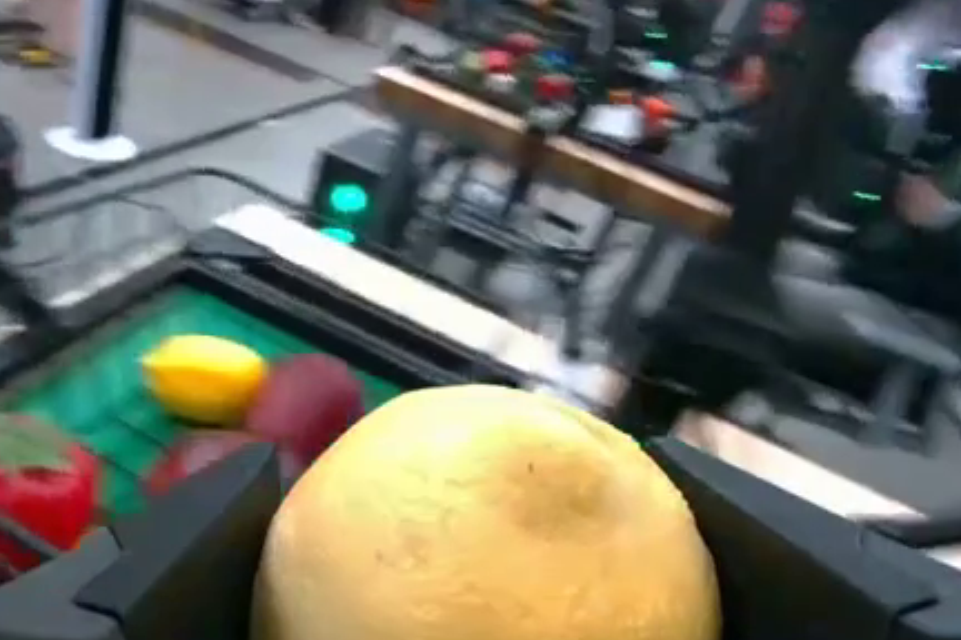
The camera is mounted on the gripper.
(1) Say the depth of the produce at (486,612). Answer in cm. Number only.
Solution: 7.1
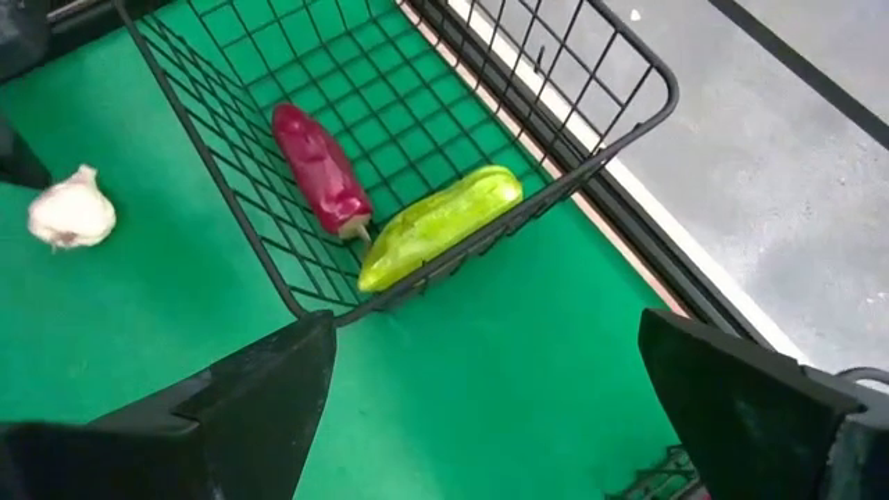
(2) Say the depth of the red pepper at (328,185). Answer in cm. Number only.
Solution: 31.6
